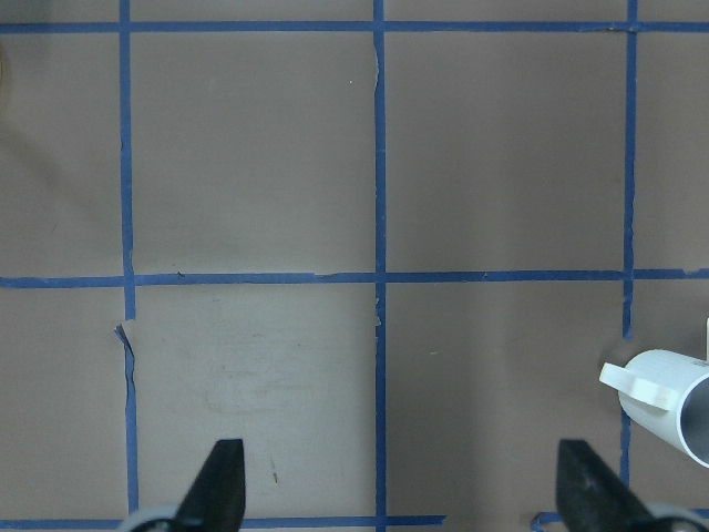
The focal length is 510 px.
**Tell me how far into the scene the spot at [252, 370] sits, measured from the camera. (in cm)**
About 49.0 centimeters

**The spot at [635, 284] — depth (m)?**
About 0.496 meters

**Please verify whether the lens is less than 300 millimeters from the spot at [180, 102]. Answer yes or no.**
No

